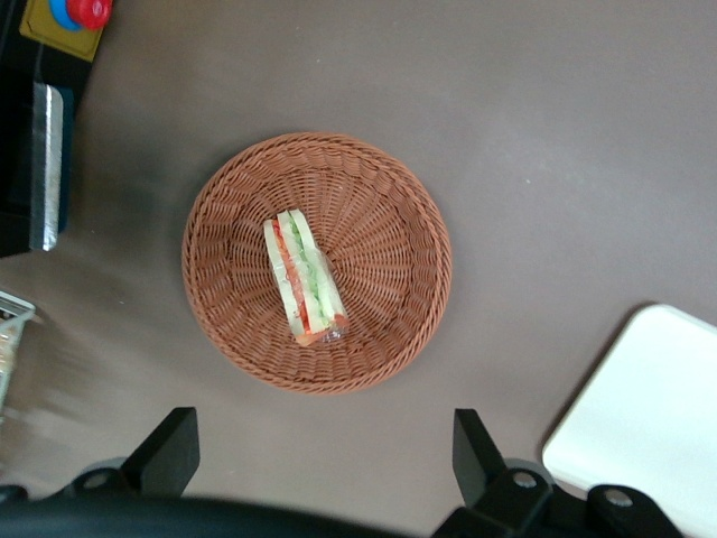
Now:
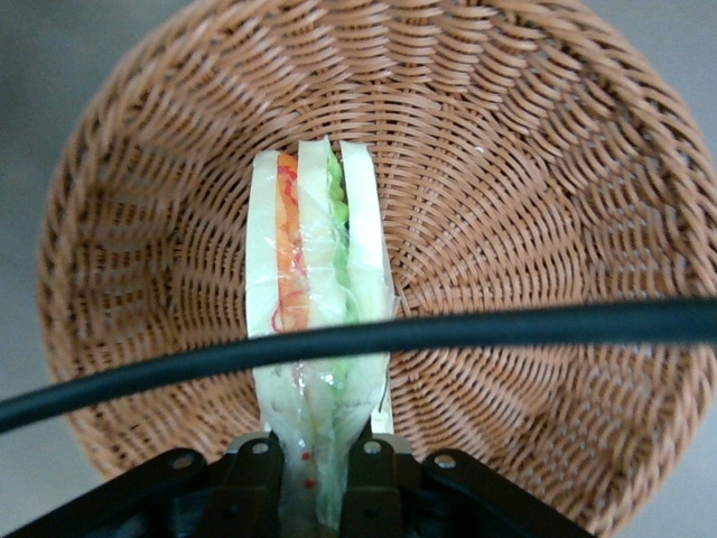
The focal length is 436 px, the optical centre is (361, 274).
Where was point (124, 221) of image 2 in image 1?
[209, 255]
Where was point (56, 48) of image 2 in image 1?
[161, 192]
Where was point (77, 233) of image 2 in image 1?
[195, 264]
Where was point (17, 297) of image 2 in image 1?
[170, 300]
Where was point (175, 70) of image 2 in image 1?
[214, 196]
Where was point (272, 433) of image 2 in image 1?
on the gripper
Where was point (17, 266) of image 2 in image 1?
[167, 286]
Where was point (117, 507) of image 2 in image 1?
on the gripper
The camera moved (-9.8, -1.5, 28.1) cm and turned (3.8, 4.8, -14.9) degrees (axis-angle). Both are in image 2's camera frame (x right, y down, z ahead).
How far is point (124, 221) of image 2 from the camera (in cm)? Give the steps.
Match in image 1: (209, 255)
Lens distortion: small
Corrected for the turn = (209, 255) rotated by (-3.8, -4.8, 14.9) degrees = (174, 239)
Disparity in x = 174 - 124 = 50 px
Pixels from centre = 174 - 361 = -187 px
Depth = (focal length × move right - pixels from centre × move ahead) / disparity = (436 × (-9.8) - (-187) × 28.1) / 50 = (-4272.8 - (-5254.7)) / 50 = 981.9 / 50 = 19.6 cm
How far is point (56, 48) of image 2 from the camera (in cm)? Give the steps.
Match in image 1: (161, 192)
Lens distortion: small
Corrected for the turn = (161, 192) rotated by (-3.8, -4.8, 14.9) degrees = (144, 164)
Disparity in y = 164 - 48 = 116 px
Pixels from centre = 164 - 274 = -110 px
Depth = (focal length × move down - pixels from centre × move ahead) / disparity = (436 × (-1.5) - (-110) × 28.1) / 116 = (-654 - (-3091)) / 116 = 2437 / 116 = 21.0 cm
